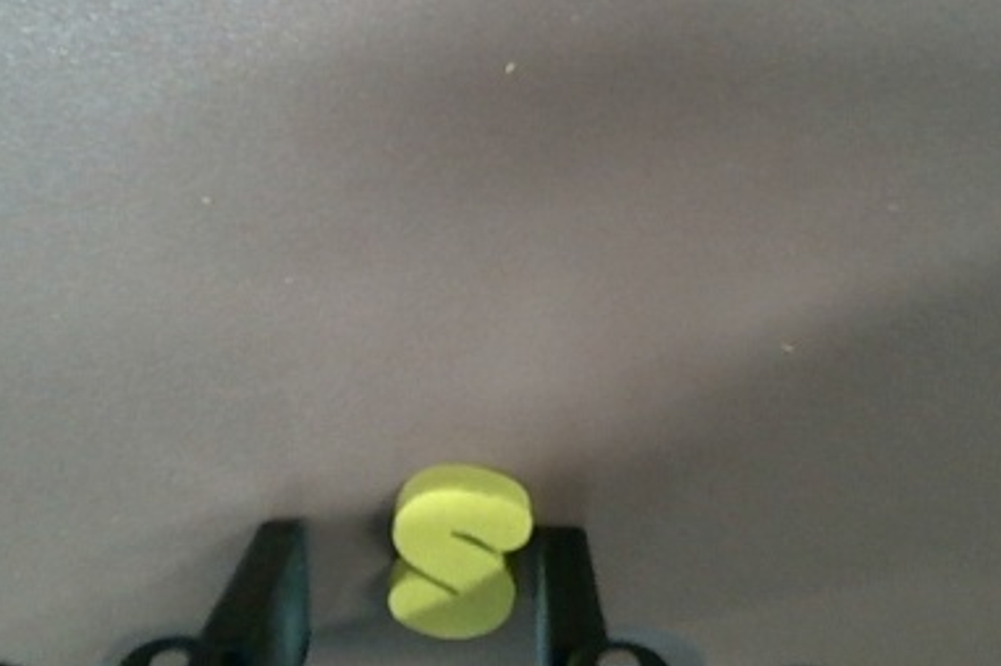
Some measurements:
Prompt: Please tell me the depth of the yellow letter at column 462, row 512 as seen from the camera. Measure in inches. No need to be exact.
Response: 6 inches

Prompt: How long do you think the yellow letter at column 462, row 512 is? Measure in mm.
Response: 26 millimetres

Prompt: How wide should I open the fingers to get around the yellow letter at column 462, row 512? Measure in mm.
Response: 15 millimetres

